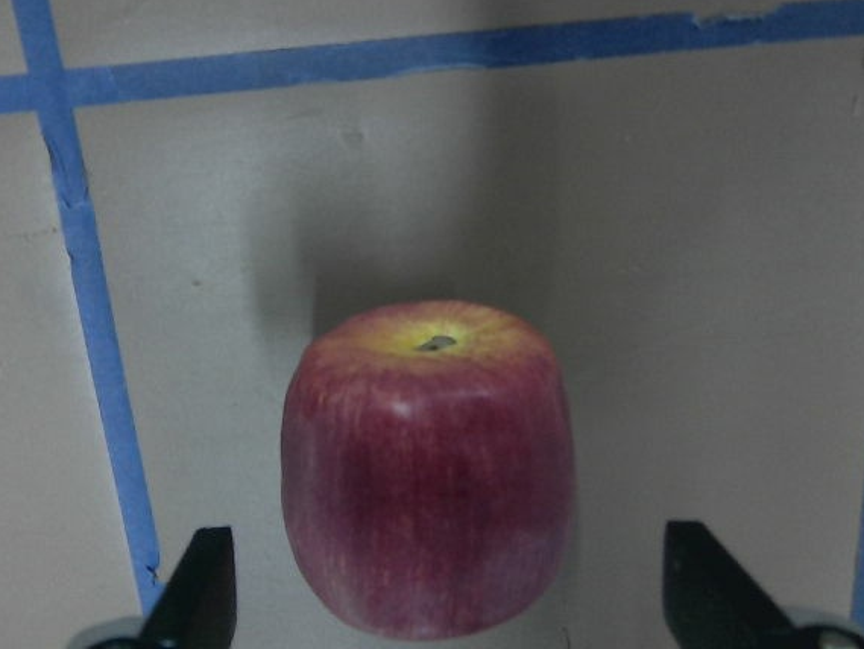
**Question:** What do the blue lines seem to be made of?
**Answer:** They seem to be made of adhesive tape.

**Question:** From the gripper's perspective, how far above or below its aim is the red apple at (425,467)?
**Answer:** Roughly 2.2 centimetres up.

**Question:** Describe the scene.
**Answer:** A red apple with a yellowish top sits on a plain greyish surface marked with strips of blue tape. Two dark gripper fingers show at the bottom, one on each side of the apple. Soft shadows fall on the surface behind it.

**Question:** how far left or right do the fingers have to go to be in line with the red apple at (425,467)
**Answer:** My estimate is 0.5 centimetres left.

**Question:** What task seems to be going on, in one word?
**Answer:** Grasping

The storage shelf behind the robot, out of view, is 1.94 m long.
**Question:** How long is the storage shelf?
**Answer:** 1.94 m

